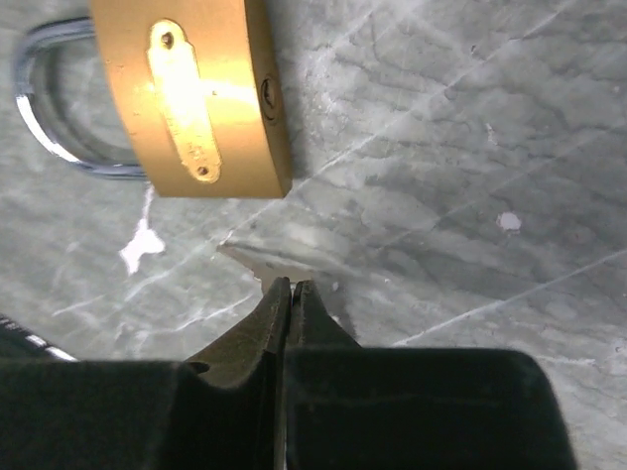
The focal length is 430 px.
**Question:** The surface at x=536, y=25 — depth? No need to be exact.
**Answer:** 0.11m.

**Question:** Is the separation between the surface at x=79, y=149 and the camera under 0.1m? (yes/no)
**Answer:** no

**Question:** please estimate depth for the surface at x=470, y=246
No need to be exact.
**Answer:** I'd say 0.15m.

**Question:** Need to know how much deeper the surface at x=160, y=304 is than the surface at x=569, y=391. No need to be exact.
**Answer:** Just about 0.05m.

